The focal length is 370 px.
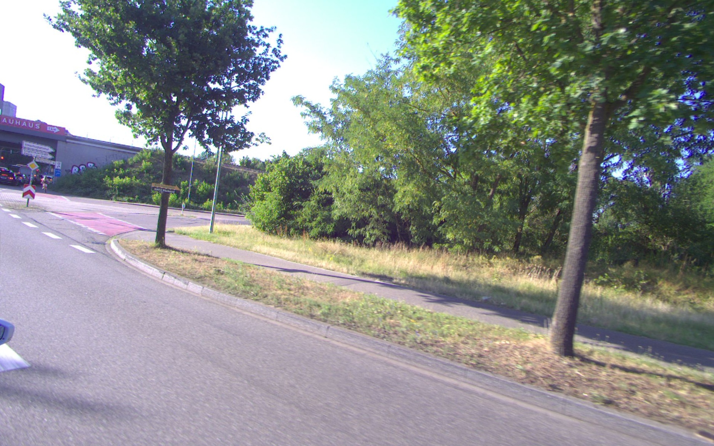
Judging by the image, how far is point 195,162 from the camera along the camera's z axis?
178 ft

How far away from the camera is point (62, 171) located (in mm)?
47277

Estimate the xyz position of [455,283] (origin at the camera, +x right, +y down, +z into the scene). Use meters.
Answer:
(2.76, 1.39, 10.48)

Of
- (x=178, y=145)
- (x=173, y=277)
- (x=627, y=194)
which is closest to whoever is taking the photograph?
(x=173, y=277)

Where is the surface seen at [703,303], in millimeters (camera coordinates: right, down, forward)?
(10413, 2057, 11100)

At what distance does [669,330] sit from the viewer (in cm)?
745

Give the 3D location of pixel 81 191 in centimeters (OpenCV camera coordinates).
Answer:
(-3104, -446, 4111)

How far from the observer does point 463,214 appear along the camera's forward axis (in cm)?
1459

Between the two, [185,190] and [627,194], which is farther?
[185,190]

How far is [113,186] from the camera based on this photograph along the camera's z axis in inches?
1656

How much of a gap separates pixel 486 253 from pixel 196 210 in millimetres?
35361

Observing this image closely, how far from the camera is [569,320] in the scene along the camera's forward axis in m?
4.81

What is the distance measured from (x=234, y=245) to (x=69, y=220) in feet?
33.1

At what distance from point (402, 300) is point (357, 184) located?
31.9ft

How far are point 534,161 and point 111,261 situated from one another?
10.1 meters

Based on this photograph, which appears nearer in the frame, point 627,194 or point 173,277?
point 173,277

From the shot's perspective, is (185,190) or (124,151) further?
(124,151)

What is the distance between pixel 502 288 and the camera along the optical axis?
10245mm

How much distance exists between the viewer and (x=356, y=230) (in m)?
19.4

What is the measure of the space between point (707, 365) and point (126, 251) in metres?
12.8

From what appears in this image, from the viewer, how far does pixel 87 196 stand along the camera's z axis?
1623 inches

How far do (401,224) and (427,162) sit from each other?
727cm

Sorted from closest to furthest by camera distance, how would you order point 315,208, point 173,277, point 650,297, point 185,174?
1. point 173,277
2. point 650,297
3. point 315,208
4. point 185,174
